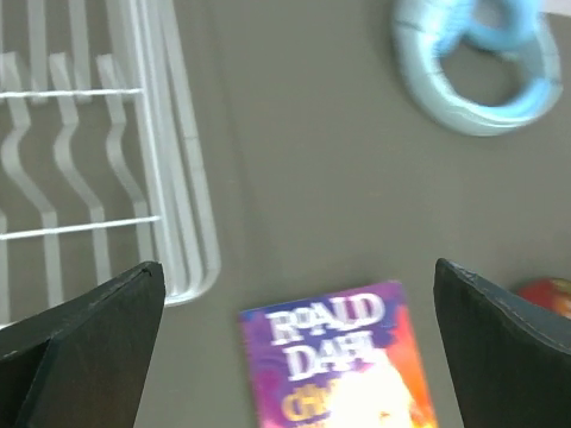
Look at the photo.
### Hit the dish rack at 51,119 from its left side, as seen in the image: would it move toward the picture's middle?
yes

### Is the dish rack at 51,119 closer to the image's right edge than to its left edge?
no

